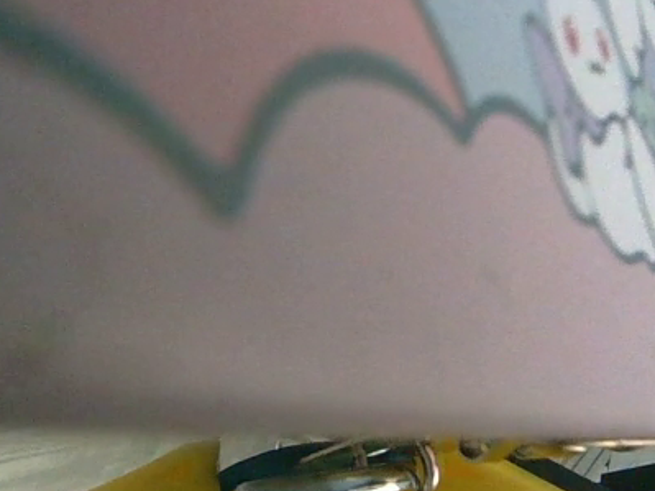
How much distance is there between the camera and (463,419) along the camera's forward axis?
7.9 centimetres

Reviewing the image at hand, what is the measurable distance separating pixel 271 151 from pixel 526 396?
4.9cm

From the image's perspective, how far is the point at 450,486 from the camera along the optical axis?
76mm

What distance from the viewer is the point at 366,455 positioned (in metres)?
0.081

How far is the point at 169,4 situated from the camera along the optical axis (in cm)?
5.8

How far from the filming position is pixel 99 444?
0.509ft

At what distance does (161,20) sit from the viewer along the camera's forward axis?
5.7cm

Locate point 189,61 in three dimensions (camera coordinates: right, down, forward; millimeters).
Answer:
(-13, -17, 59)

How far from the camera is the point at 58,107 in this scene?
2.00 inches

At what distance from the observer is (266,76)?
6.6cm

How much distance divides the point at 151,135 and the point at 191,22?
0.039ft

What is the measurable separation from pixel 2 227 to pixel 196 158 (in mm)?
18

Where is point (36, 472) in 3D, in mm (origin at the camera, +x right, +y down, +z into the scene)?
(-66, 52, 142)

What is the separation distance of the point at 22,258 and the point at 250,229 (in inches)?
0.84

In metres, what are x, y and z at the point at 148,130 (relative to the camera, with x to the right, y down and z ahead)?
(-0.016, -0.010, 0.056)

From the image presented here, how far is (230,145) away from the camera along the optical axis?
0.203 feet

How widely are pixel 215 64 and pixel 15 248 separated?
0.026 metres
